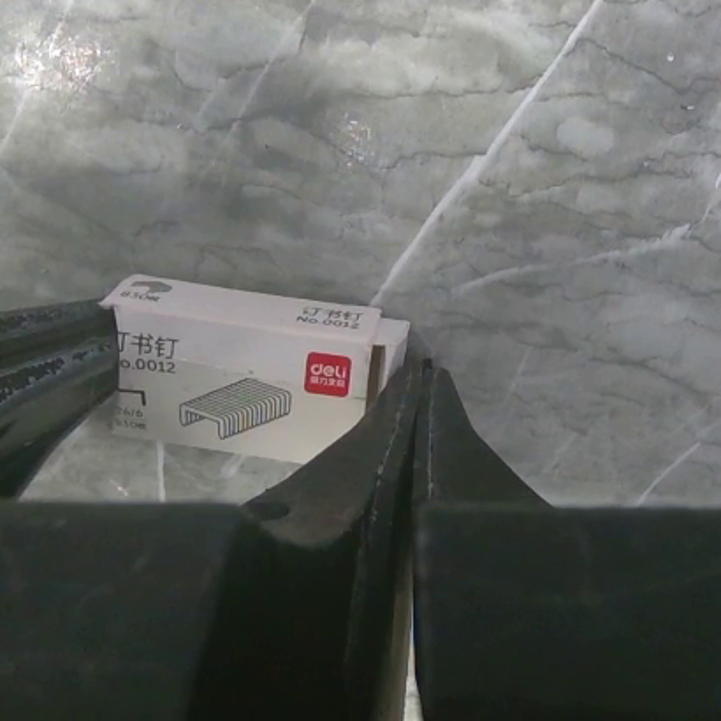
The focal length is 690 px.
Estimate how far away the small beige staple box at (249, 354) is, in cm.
14.7
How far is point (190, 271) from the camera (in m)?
0.14
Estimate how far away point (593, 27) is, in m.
0.12
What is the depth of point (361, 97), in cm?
12.6
